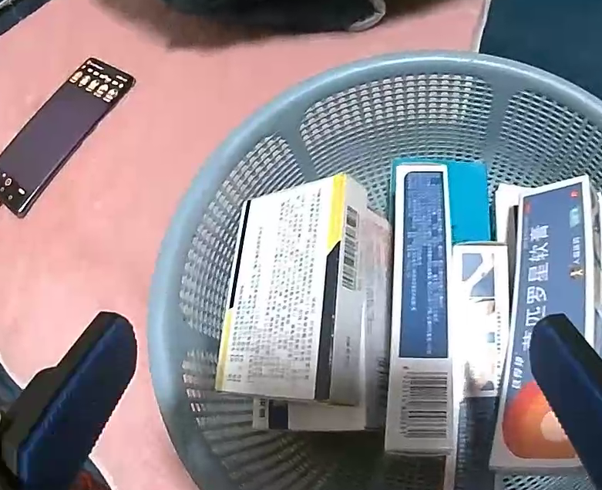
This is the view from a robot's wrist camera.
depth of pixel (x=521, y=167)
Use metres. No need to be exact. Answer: 0.26 m.
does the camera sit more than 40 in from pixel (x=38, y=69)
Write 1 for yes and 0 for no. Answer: 0
